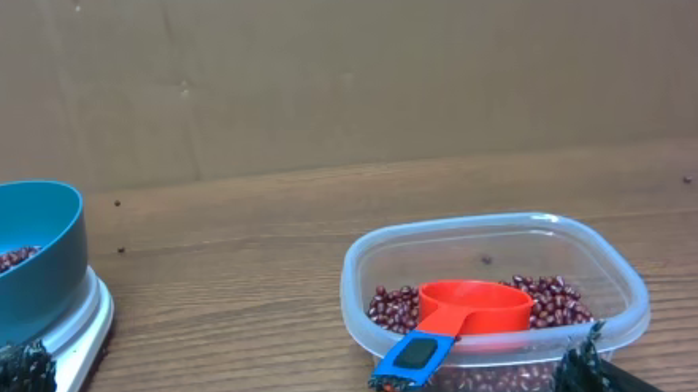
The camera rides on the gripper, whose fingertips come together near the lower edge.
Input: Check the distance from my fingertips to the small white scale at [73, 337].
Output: About 311 millimetres.
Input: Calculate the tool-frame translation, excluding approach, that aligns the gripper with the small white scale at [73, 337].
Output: Left: 162 millimetres; down: 171 millimetres.
